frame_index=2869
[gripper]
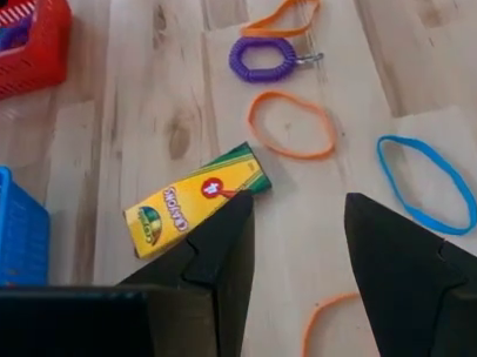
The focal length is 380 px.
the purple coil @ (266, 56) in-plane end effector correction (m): left: 0.010, then up: 0.020
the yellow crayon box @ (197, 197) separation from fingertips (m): 0.153
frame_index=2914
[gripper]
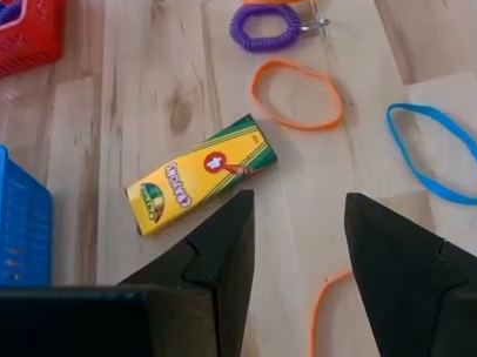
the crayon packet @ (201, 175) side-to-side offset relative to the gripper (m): left: 0.051
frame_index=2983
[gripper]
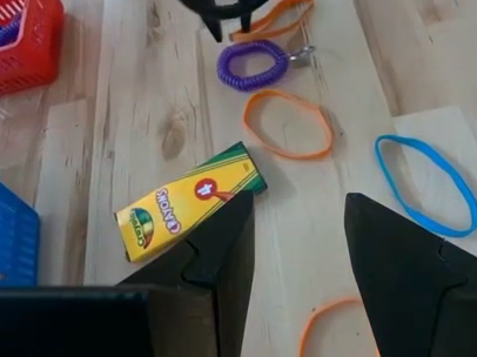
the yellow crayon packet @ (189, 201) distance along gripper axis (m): 0.122
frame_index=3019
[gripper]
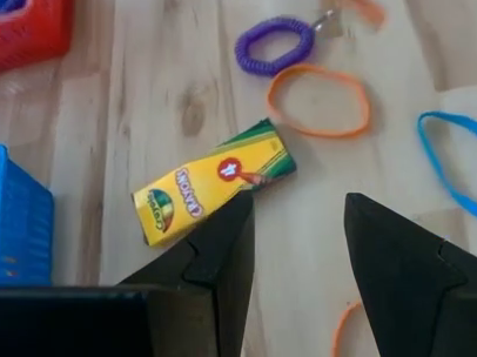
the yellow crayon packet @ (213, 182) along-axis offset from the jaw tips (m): 0.108
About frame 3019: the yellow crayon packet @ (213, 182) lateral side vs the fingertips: left
